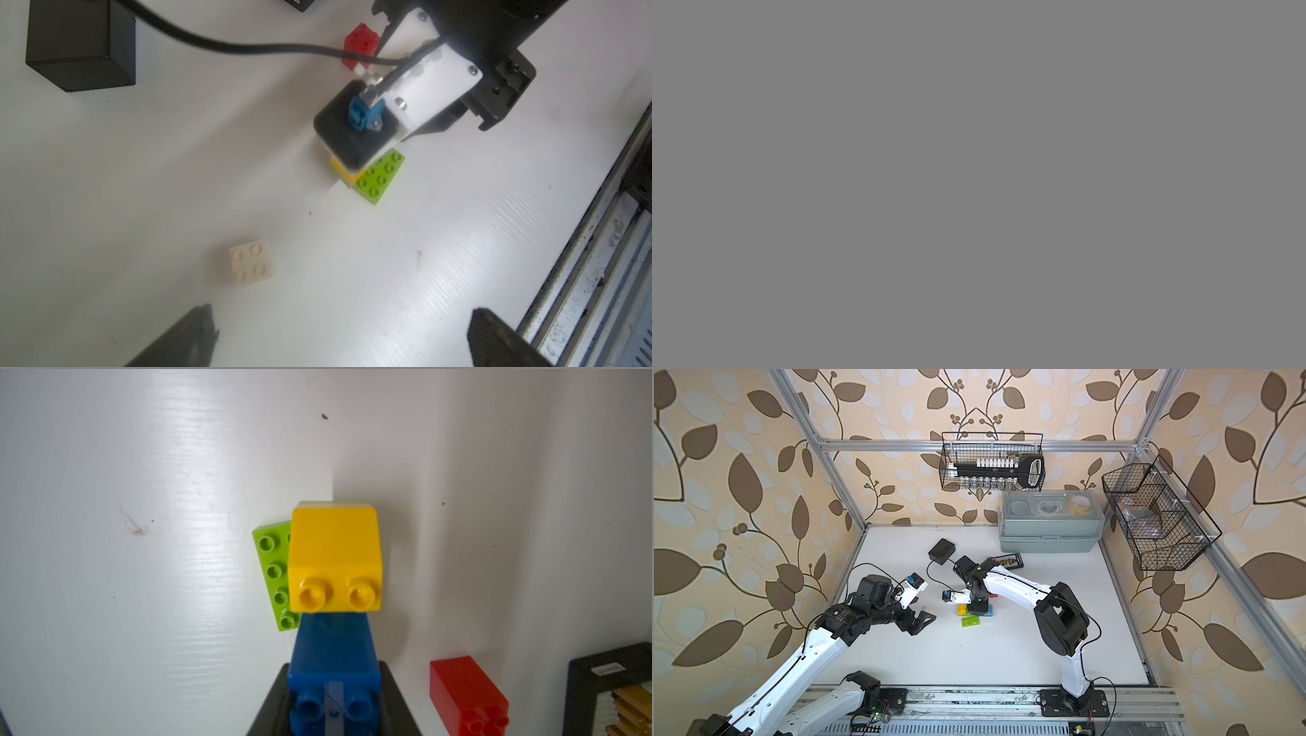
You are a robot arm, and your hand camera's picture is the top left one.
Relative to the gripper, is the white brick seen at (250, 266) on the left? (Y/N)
Y.

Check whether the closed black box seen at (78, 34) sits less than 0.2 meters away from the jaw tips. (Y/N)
N.

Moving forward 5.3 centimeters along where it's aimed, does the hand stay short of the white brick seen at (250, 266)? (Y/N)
Y.

